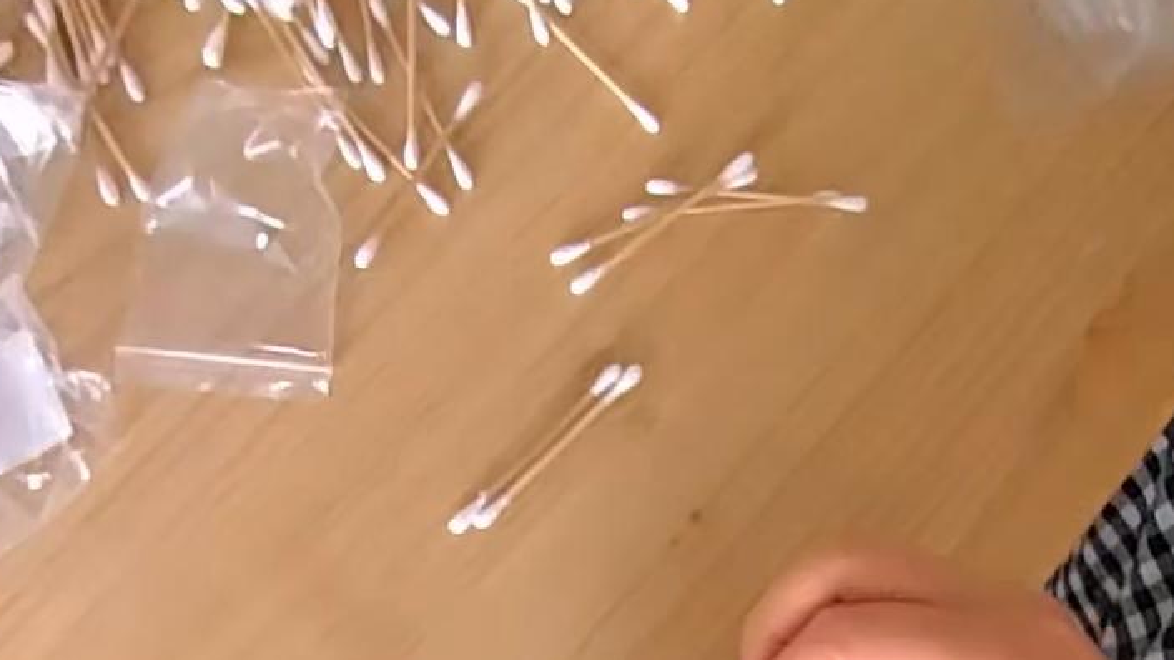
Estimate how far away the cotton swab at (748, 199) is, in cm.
34.5
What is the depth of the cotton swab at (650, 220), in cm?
34.2
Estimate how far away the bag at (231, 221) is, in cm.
32.9
